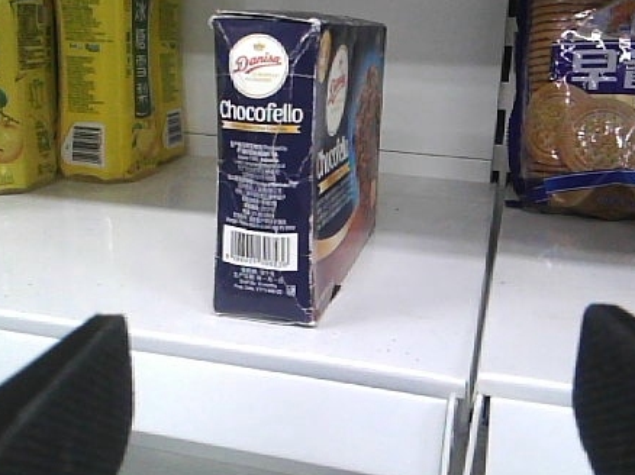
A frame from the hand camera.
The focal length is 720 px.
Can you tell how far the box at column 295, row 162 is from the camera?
About 0.269 metres from the camera.
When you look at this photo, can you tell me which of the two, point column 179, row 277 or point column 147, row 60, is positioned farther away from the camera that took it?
Point column 147, row 60, I'd say.
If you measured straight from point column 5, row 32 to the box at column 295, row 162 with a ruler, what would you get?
My estimate is 0.275 metres.
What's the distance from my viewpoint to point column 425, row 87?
About 0.560 metres from the camera.
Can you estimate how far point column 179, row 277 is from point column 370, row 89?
Straight line: 0.132 metres.
